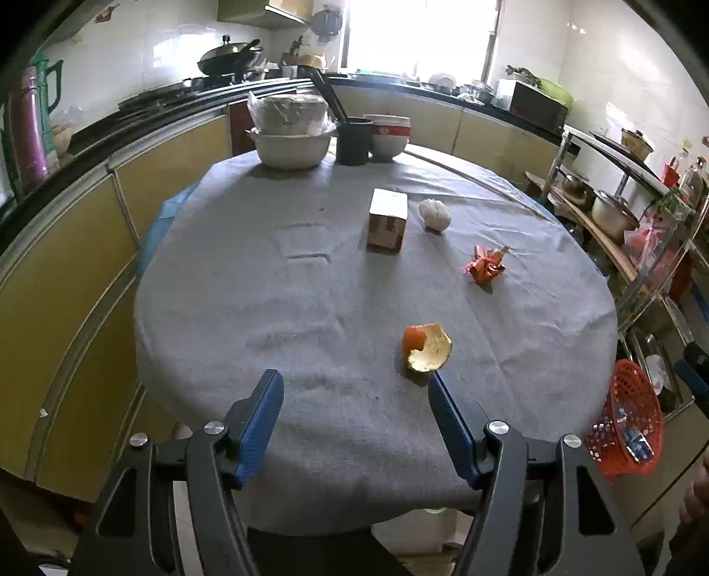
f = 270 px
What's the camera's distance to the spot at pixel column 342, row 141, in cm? 51.1cm.
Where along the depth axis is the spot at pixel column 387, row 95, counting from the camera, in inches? 47.7in.
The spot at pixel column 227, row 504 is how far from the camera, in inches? 1.8in.
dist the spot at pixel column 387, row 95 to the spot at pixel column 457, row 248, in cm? 139.9cm.
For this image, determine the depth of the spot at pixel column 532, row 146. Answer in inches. 48.0in.
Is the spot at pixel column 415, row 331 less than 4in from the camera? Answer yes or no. No.
